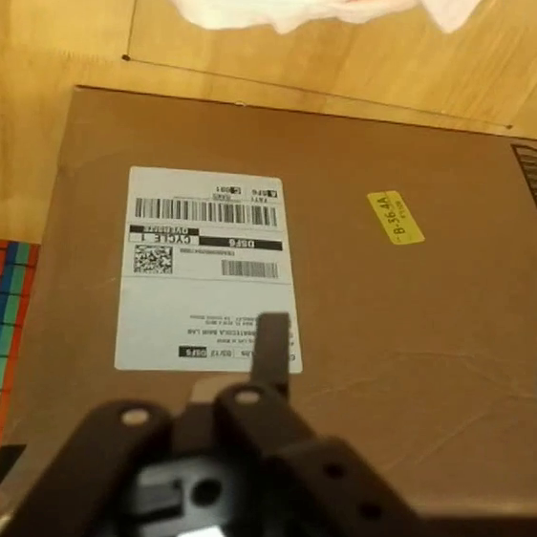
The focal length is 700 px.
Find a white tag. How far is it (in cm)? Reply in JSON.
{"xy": [205, 231], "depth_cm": 44.5}
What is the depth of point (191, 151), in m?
0.494
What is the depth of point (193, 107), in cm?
52.8
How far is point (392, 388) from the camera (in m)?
0.396
